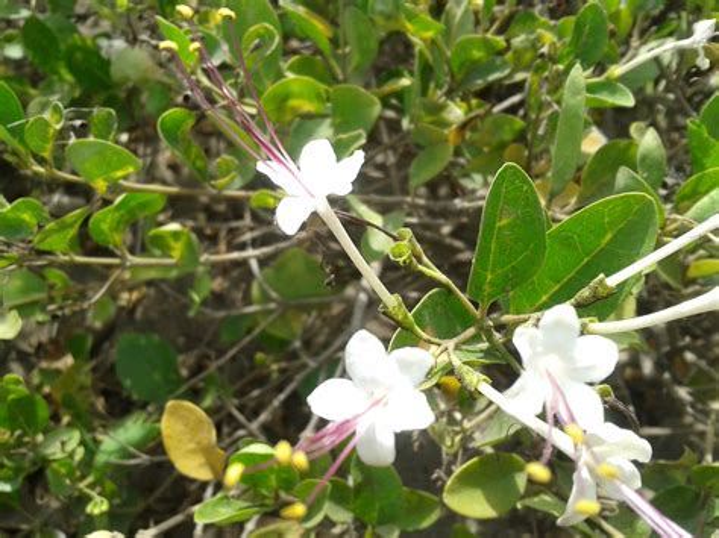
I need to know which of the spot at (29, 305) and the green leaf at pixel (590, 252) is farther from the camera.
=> The spot at (29, 305).
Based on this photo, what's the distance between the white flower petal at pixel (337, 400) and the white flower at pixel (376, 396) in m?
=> About 0.007 metres.
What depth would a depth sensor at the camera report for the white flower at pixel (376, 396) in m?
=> About 0.251 metres.
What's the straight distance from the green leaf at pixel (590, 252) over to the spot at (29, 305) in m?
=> About 0.154 metres.
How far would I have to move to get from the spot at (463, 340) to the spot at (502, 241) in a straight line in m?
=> About 0.020 metres.
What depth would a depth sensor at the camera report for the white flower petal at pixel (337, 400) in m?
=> About 0.250 metres.
